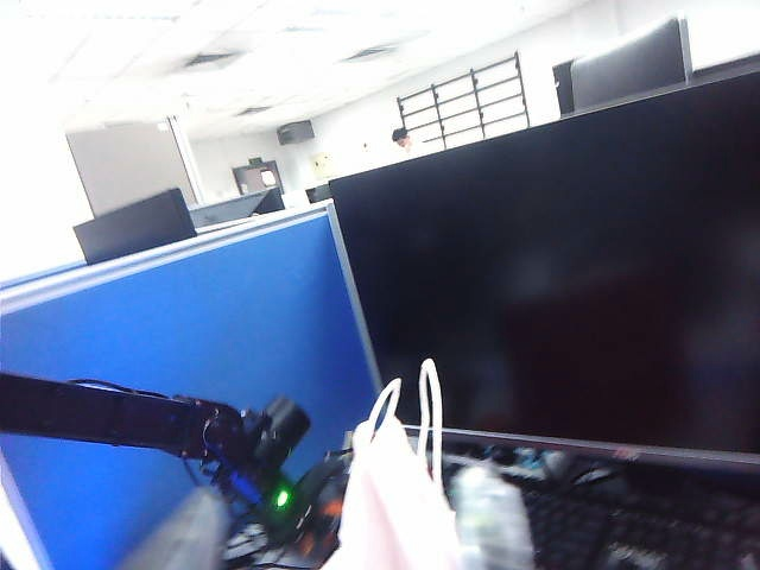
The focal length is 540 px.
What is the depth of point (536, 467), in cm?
77.6
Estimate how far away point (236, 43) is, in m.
5.482
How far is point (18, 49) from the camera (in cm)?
275.6
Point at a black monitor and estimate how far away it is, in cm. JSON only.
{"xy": [568, 261], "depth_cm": 55.1}
